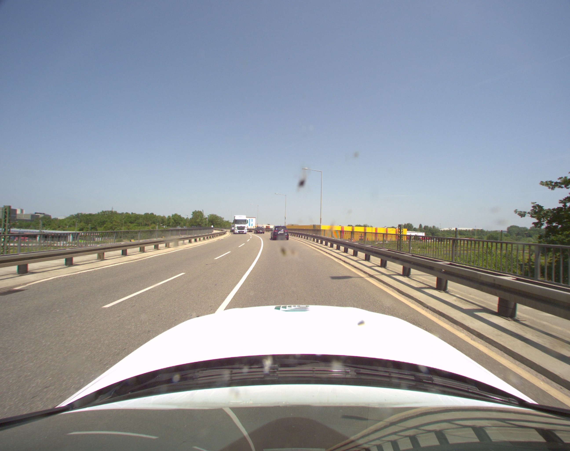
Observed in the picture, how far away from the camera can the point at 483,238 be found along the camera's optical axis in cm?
647

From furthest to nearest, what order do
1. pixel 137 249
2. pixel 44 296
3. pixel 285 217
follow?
pixel 285 217, pixel 137 249, pixel 44 296

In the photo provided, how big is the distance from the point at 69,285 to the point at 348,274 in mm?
7740

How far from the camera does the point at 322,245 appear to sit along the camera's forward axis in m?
15.1

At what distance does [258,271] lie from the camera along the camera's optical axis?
7.05m

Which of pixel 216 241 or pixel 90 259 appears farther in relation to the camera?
pixel 216 241

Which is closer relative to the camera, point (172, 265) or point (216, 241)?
point (172, 265)

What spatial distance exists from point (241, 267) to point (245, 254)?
3.62 meters

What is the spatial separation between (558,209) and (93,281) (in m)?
16.2

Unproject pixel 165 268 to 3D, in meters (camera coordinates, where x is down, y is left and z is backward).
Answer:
(1.58, 4.50, -7.74)

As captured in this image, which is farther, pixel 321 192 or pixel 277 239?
pixel 321 192

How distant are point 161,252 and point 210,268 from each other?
6.37 metres

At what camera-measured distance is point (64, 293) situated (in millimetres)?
4967

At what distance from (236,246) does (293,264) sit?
8474 millimetres

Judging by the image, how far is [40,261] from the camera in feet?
21.8

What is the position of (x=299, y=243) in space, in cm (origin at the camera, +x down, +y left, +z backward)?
(159, -89, -1762)

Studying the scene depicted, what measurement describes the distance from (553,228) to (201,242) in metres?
21.8

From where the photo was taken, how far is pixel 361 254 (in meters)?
10.2

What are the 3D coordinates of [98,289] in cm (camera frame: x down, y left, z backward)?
(165, 491, -549)

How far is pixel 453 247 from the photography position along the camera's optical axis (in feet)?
25.3

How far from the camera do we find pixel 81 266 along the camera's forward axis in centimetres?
777

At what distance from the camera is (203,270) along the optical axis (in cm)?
724

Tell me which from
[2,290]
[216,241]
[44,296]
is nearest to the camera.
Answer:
[44,296]
